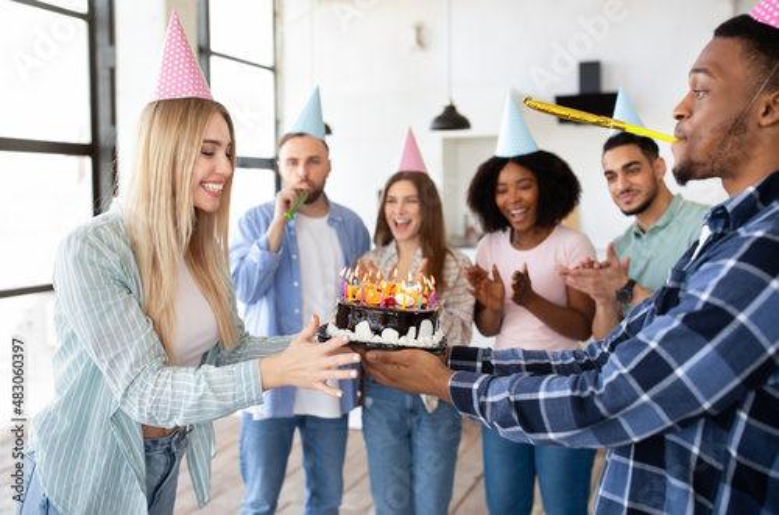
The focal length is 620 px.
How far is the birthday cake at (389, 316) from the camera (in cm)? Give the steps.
Opposite edges: (320, 326), (446, 347)
Physical size: about 32.7 cm
Size in the image = sqrt((446 - 320)^2 + (347 - 326)^2) = 128 px
Depth = focal length * physical size / size in the image = 620 * 32.7 / 128 = 158.4 cm
